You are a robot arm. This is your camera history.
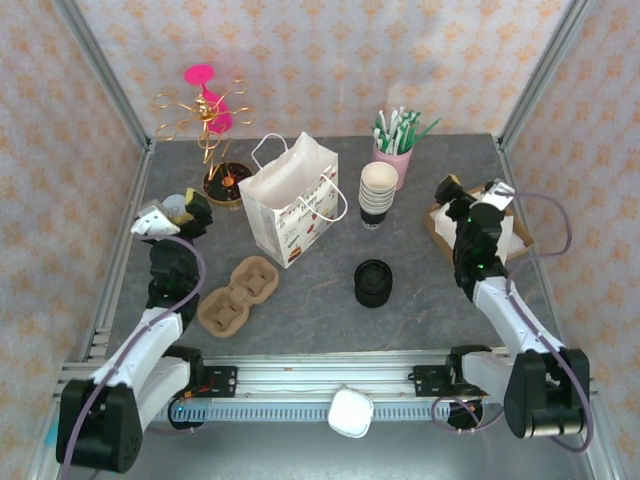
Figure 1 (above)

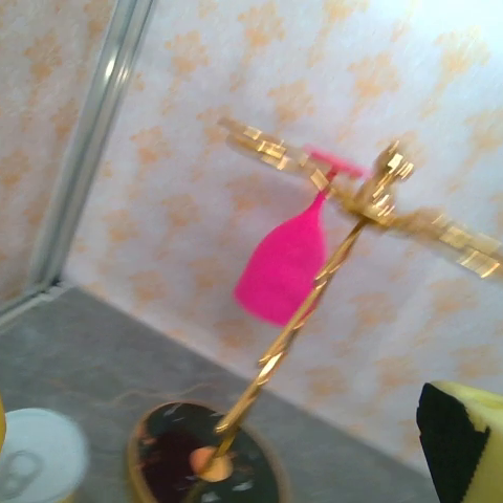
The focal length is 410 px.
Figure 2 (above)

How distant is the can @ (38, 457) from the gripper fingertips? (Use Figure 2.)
about 23.6 cm

